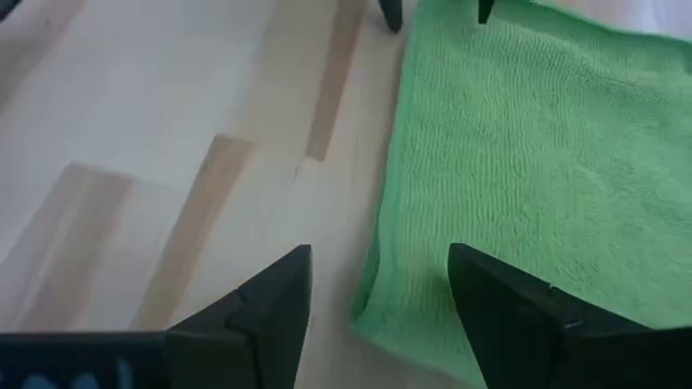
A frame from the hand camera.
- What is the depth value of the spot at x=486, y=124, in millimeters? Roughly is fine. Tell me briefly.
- 153 mm or so.
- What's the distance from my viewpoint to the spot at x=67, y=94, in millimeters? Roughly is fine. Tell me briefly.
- Estimated at 135 mm.
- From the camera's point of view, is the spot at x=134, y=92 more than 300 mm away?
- No.
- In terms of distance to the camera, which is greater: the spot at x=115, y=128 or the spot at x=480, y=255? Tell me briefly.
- The spot at x=115, y=128 is the farther one.
